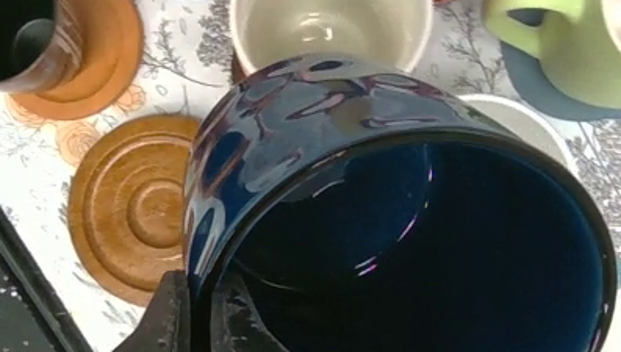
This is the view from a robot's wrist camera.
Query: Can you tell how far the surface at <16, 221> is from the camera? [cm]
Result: Looking through the camera, the surface at <16, 221> is about 38.1 cm away.
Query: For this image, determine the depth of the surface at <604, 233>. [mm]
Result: The range from the camera to the surface at <604, 233> is 133 mm.
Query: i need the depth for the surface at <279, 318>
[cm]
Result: Relative to the camera, the surface at <279, 318> sits at a depth of 18.8 cm.
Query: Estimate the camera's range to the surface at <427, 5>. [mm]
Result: The distance from the camera to the surface at <427, 5> is 285 mm.
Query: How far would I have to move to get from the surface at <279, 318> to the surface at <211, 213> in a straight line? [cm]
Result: A straight line from the surface at <279, 318> to the surface at <211, 213> would be 6.6 cm long.
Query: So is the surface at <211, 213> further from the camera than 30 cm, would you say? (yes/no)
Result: No
